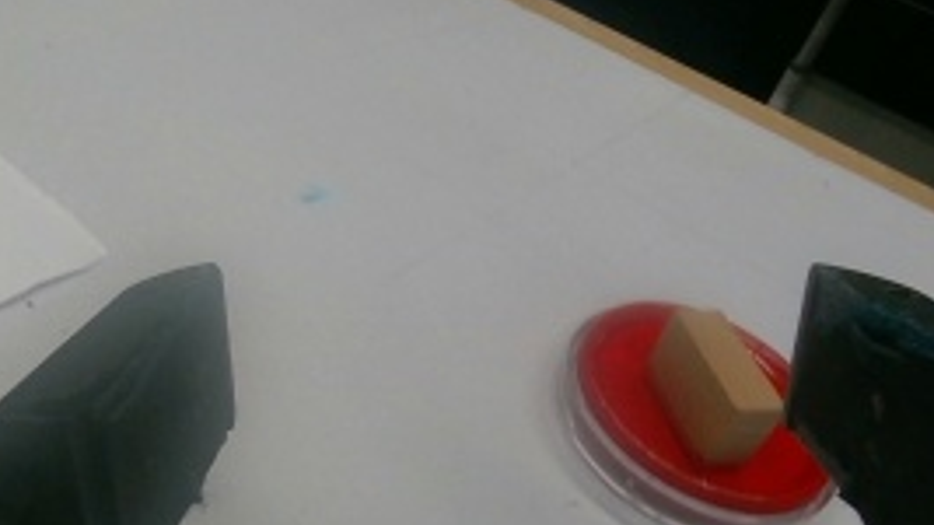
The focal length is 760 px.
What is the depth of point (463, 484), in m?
0.188
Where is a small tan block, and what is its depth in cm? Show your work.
Pixel: (715, 393)
Edge pixels: (668, 325), (752, 451)
Apparent size = √((752 − 668)² + (451 − 325)²) = 151 px
Actual size ≈ 3.7 cm
Depth = focal length × actual size ÷ apparent size = 760 × 3.7 ÷ 151 = 18.6 cm
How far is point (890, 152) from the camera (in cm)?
153.7
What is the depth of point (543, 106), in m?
0.376
